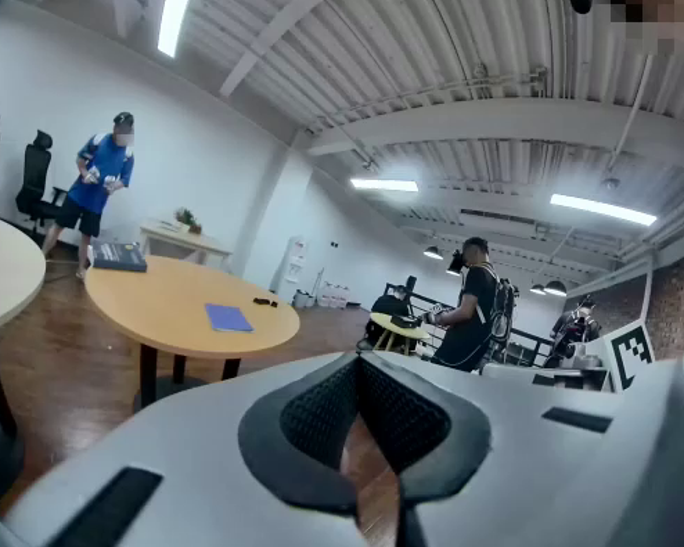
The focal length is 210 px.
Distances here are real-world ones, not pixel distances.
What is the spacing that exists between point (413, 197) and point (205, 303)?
3.987 m

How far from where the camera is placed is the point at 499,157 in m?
1.988

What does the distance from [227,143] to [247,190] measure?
0.777 m

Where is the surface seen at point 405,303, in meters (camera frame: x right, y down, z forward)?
(0.839, 0.419, 2.735)

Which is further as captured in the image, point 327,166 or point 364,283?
point 364,283

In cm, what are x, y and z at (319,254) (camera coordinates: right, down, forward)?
(-49.1, -41.0, 445.0)

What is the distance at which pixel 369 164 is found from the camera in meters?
2.775

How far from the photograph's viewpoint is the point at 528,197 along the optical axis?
2397 mm

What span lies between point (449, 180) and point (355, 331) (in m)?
3.100

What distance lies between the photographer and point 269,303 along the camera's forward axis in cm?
113.6

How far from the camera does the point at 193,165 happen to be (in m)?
2.358

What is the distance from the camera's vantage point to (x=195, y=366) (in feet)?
4.699

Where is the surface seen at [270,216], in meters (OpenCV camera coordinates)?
(-1.157, -0.897, 3.216)

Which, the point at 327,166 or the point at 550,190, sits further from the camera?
the point at 327,166

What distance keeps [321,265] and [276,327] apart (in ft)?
12.240

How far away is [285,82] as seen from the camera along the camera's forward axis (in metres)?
2.037

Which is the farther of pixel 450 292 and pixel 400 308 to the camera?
pixel 450 292

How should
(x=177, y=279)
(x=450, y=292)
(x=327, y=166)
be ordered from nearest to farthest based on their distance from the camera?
(x=177, y=279)
(x=327, y=166)
(x=450, y=292)

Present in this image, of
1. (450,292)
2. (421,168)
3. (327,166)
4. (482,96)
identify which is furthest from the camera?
(450,292)

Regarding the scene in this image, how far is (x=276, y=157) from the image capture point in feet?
10.258

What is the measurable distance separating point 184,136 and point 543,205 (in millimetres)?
5208

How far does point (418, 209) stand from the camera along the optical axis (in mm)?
4880

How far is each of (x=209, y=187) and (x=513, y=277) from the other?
7154 mm
